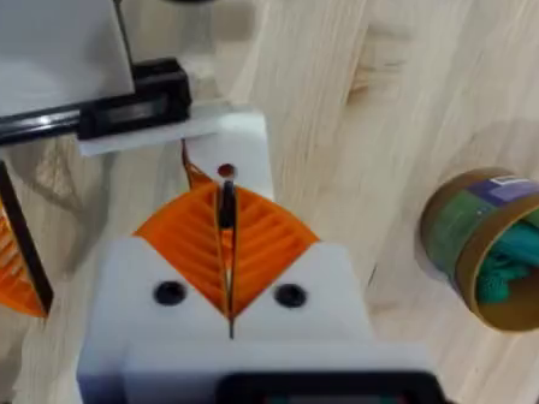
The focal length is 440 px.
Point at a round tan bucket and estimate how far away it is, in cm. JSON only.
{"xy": [455, 231], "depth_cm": 40.7}
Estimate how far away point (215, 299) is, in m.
0.126
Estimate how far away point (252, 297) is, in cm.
12.6
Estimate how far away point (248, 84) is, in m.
0.387
